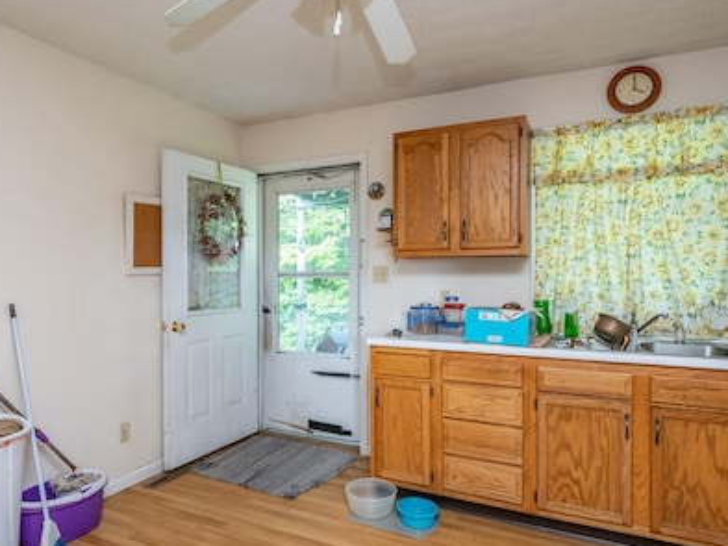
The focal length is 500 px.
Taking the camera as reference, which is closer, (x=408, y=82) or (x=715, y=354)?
(x=715, y=354)

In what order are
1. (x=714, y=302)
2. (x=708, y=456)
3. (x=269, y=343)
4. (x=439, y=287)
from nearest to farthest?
(x=708, y=456) → (x=714, y=302) → (x=439, y=287) → (x=269, y=343)

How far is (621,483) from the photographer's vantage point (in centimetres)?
238

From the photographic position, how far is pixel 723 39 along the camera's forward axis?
8.68ft

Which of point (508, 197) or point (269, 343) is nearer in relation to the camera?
point (508, 197)

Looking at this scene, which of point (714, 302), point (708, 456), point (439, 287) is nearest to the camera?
point (708, 456)

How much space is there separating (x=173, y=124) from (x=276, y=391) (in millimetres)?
2162

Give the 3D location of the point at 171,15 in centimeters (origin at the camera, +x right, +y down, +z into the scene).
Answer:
(-65, -86, 165)

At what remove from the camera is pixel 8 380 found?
228 cm

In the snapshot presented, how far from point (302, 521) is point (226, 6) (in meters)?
2.51

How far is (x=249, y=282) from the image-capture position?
380 centimetres

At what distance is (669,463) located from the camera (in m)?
2.31

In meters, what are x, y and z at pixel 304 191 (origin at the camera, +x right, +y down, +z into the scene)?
(-0.48, -0.64, 3.91)

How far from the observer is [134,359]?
2927 millimetres

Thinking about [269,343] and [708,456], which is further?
[269,343]

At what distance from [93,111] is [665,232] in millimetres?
3201

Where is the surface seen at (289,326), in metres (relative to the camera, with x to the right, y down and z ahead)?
(-0.62, 0.44, 4.01)

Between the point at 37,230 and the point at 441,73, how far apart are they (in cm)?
238

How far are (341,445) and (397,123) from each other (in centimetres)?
236

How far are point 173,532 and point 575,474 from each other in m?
1.99

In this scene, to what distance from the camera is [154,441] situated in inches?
121

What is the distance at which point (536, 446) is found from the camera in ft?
8.30

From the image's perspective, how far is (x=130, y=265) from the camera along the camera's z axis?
9.55ft
